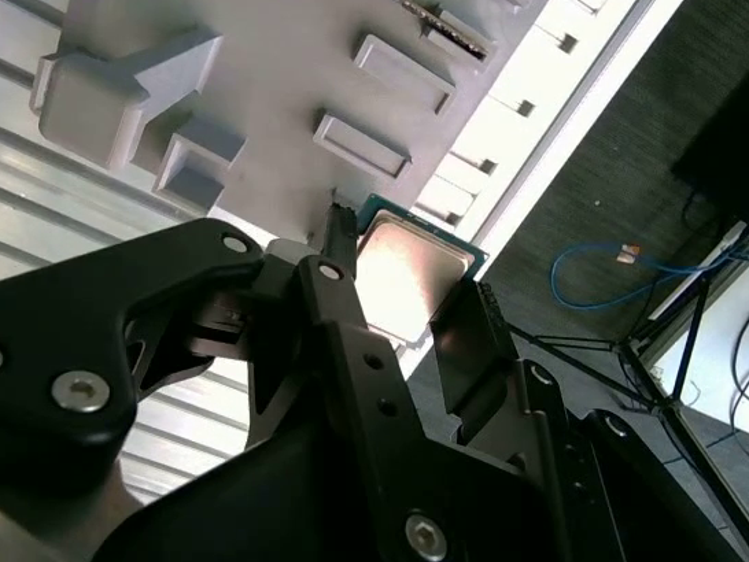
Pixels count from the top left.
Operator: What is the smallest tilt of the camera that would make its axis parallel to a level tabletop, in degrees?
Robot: 60
